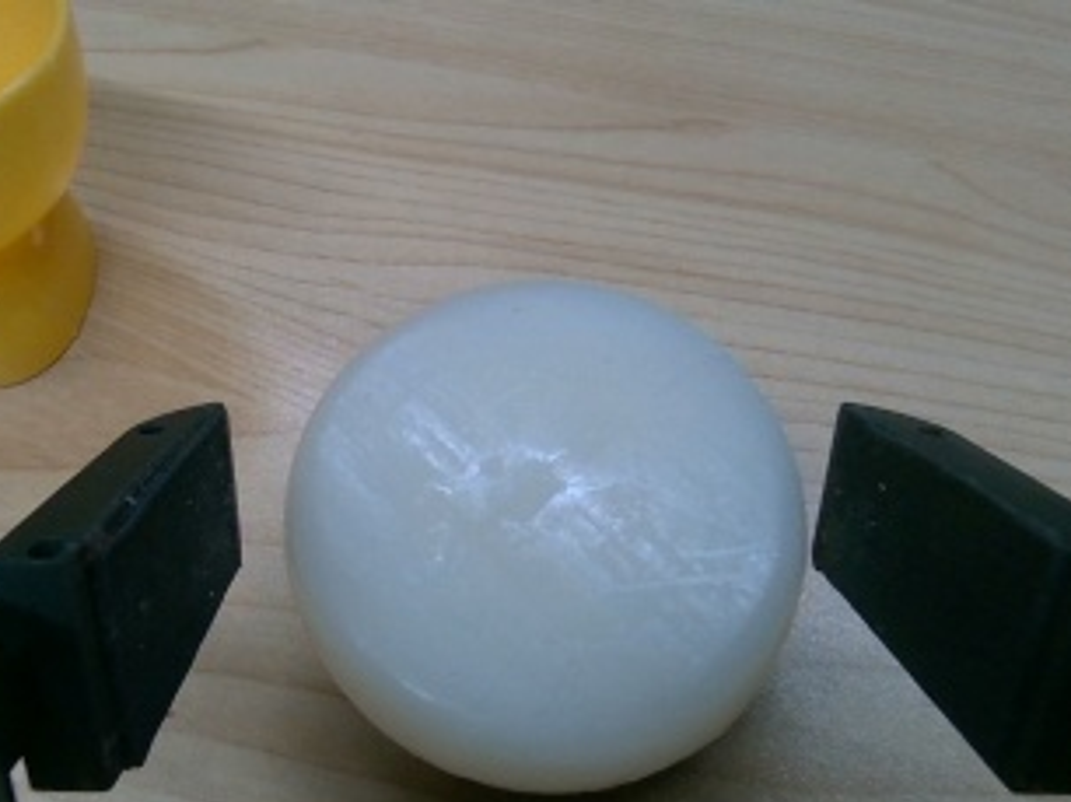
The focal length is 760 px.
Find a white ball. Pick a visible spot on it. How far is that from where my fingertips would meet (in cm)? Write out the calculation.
Where the fingertips would meet: at (524, 464), depth ≈ 11.2 cm
White ball: at (544, 513), depth ≈ 8.6 cm
Ahead = object depth − fingertip depth = 8.6 − 11.2 = -2.6 cm
Right of the fingertips ≈ 0.0 cm
Down from the fingertips ≈ 0.4 cm
Total distance = √(ahead² + right² + down²) = √((-2.6)² + 0.0² + 0.4²) = 2.6 cm
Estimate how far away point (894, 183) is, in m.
0.160
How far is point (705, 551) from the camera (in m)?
0.085
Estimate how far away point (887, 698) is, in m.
0.113
